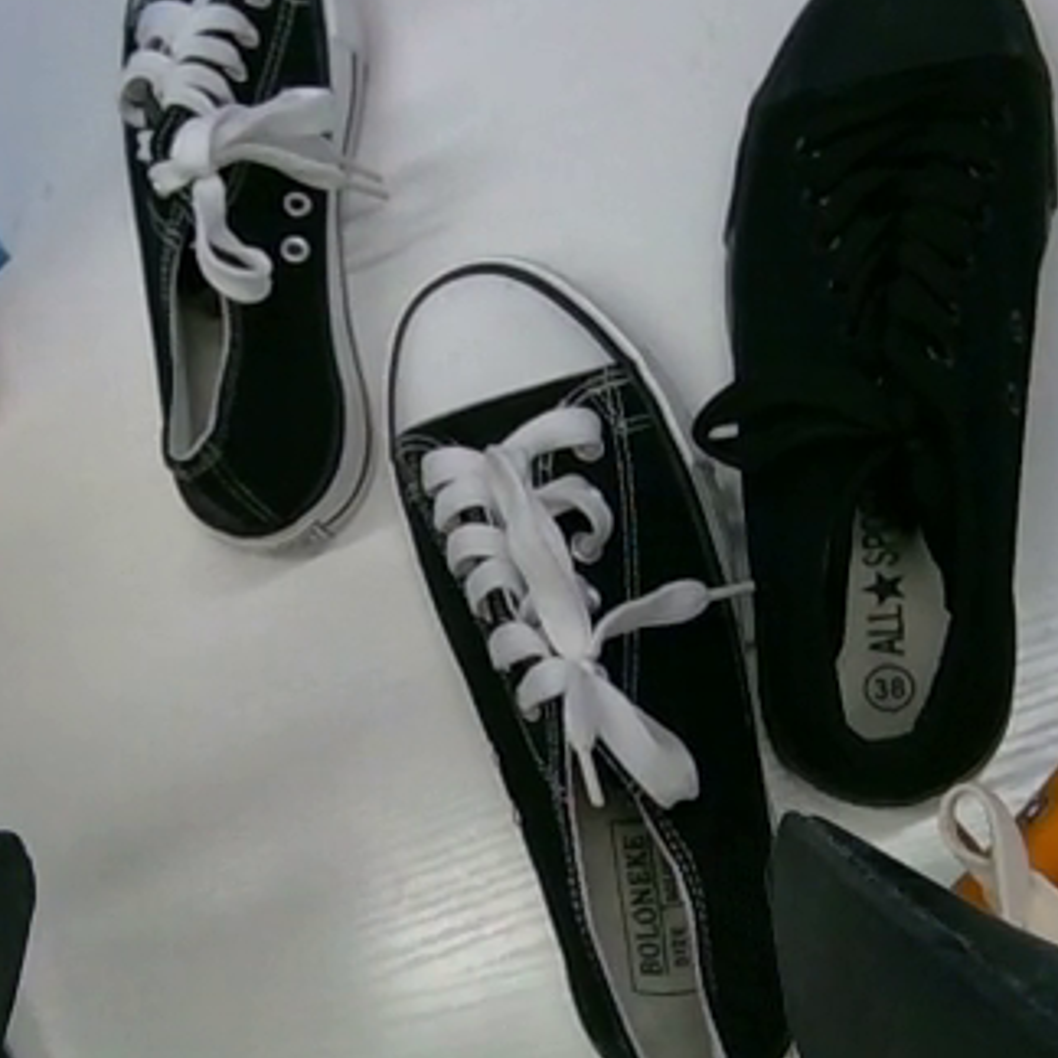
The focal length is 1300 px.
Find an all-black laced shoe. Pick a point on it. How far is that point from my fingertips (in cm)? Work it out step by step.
Where the fingertips would meet: pixel (395, 855), depth ≈ 14.9 cm
All-black laced shoe: pixel (893, 321), depth ≈ 30.6 cm
Forward = object depth - fingertip depth = 30.6 - 14.9 = 15.7 cm
Right of the fingertips ≈ 11.3 cm
Down from the fingertips ≈ -10.7 cm
Distance = sqrt(forward^2 + right^2 + down^2) = sqrt(15.7^2 + 11.3^2 + (-10.7)^2) = 22.1 cm
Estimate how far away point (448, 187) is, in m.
0.440
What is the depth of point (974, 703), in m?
0.302
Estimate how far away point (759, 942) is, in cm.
32.0
